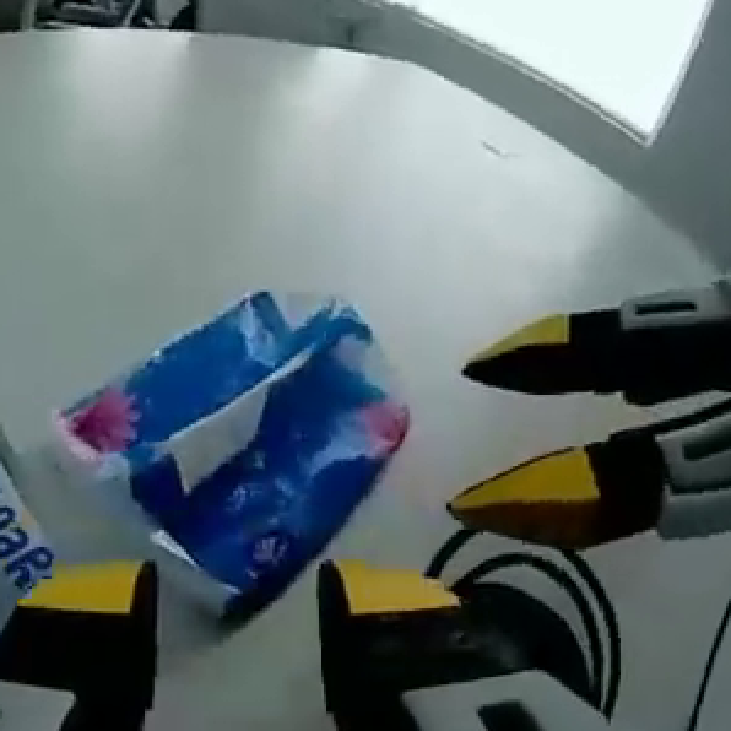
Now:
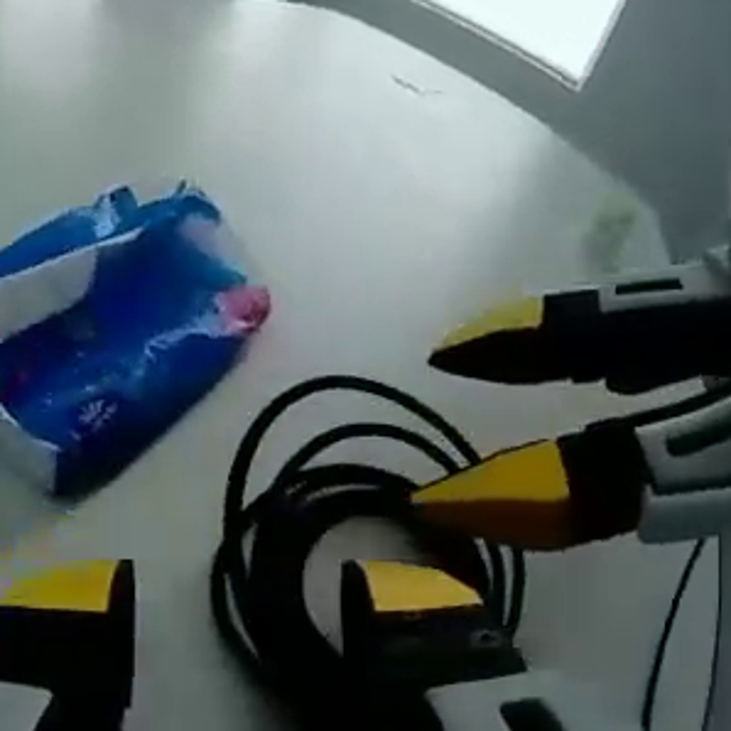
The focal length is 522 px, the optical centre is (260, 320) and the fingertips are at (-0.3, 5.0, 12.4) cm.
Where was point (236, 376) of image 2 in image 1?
[378, 494]
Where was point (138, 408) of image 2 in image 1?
[304, 541]
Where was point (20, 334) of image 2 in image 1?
[205, 481]
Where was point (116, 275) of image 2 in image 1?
[280, 406]
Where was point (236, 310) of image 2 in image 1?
[379, 429]
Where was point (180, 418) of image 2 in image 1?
[330, 540]
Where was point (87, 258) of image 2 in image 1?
[259, 397]
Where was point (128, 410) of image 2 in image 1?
[297, 546]
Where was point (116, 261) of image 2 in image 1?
[281, 394]
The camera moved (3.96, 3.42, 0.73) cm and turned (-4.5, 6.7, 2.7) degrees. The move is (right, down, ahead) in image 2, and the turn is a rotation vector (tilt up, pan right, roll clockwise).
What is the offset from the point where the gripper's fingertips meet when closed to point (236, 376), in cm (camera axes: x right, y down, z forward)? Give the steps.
Same point in image 1: (378, 494)
Lens distortion: too large to triangulate
Depth by eye ~ 22.2 cm
Right of the camera = (x - centre x) * depth / focal length = (236 - 260) * 22.2 / 522 = -1.0 cm
Down from the camera = (y - centre y) * depth / focal length = (376 - 320) * 22.2 / 522 = 2.4 cm
From the fingertips = (right, down, depth) - fingertips = (-1.0, 2.4, 22.2) - (-0.3, 5.0, 12.4) = (-0.7, -2.6, 9.8) cm
Would closing now pinch that exact spot? no
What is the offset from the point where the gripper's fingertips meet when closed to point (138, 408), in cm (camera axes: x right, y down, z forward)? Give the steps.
Same point in image 1: (304, 541)
Lens distortion: noticeable, but triangulation still works here
With the camera's turn undone = (304, 541) rotated by (4.5, -6.7, -2.7) degrees = (252, 493)
Shift in x = 252 - 138 = 114 px
Pixels from centre = 252 - 260 = -8 px
Depth = (focal length * move right - pixels from centre * move ahead) / shift = (522 * 3.96 - (-8) * 0.73) / 114 = (2067.12 - (-5.84)) / 114 = 2072.96 / 114 = 18.2 cm
Right of the camera = (x - centre x) * depth / focal length = (138 - 260) * 18.2 / 522 = -4.3 cm
Down from the camera = (y - centre y) * depth / focal length = (408 - 320) * 18.2 / 522 = 3.1 cm
From the fingertips = (right, down, depth) - fingertips = (-4.3, 3.1, 18.2) - (-0.3, 5.0, 12.4) = (-4.0, -1.9, 5.8) cm
Would closing now pinch that exact spot? no
